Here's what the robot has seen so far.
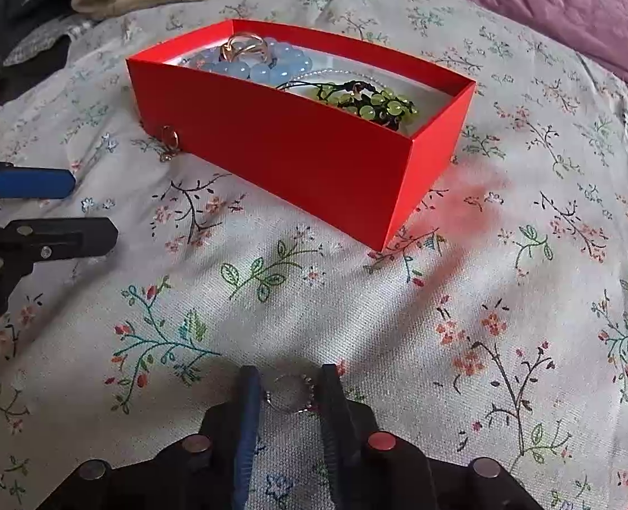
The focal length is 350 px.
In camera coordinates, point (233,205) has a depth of 16.1 centimeters.
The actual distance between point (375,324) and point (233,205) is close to 8.6 centimeters.
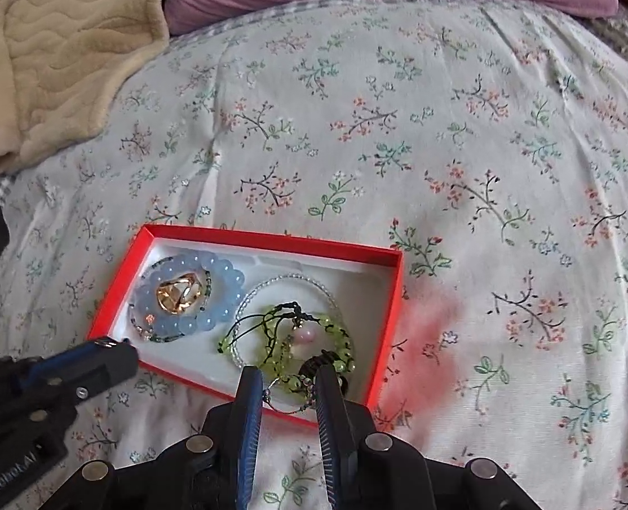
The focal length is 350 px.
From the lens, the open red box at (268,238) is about 19.7 centimeters away.
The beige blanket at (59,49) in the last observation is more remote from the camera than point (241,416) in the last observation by 35.9 centimeters.
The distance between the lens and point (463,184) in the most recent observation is 23.8 centimeters.
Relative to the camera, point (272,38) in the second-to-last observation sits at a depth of 20.7 centimeters.
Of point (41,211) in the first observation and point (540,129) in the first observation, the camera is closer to point (41,211) in the first observation.
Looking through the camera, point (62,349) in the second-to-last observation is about 10.7 centimeters away.
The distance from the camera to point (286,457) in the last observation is 17.6 centimeters.
